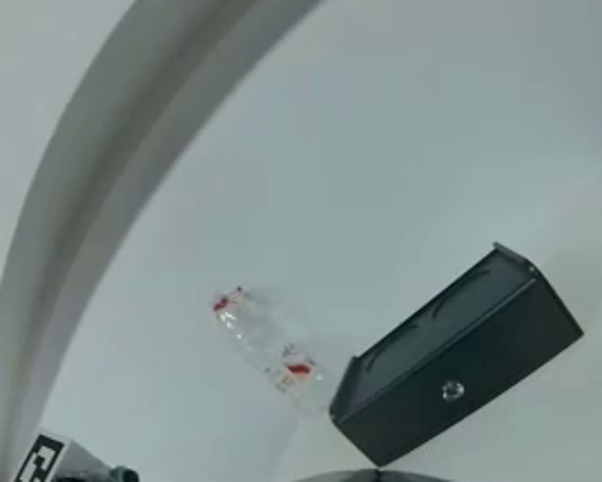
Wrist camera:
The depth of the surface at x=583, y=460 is 12 centimetres.
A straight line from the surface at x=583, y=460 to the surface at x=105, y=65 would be 79 centimetres long.
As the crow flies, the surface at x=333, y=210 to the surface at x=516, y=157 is 33 centimetres.
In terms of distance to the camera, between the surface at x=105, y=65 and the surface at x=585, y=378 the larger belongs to the surface at x=105, y=65.
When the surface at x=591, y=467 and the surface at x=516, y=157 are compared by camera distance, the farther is the surface at x=516, y=157.
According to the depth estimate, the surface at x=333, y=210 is 60 centimetres from the camera.
